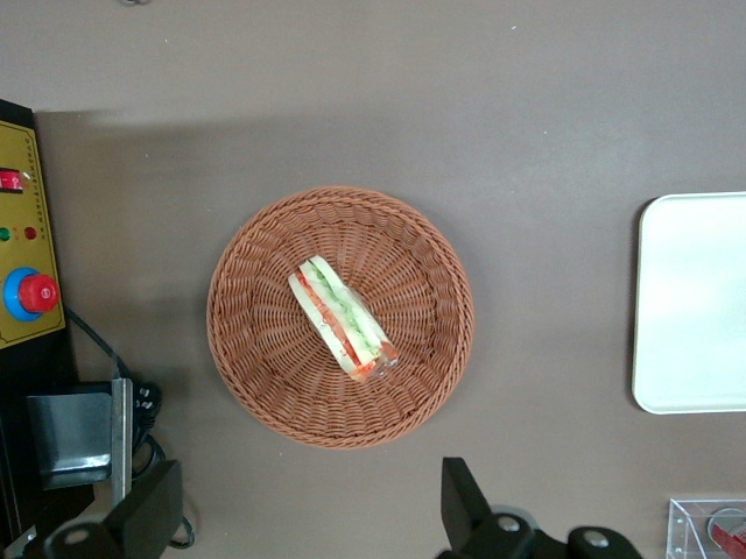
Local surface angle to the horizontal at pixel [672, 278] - 0°
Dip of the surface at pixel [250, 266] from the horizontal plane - 56°
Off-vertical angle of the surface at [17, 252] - 2°
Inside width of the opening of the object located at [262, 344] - 11in
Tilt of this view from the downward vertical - 7°
